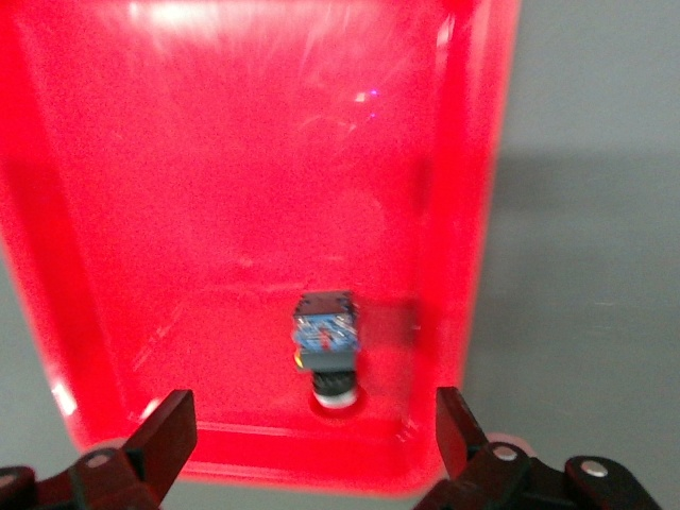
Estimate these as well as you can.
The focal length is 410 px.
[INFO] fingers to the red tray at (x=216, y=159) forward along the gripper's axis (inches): 2.9
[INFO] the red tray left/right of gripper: left
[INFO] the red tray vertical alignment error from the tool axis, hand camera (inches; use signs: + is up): +4.4
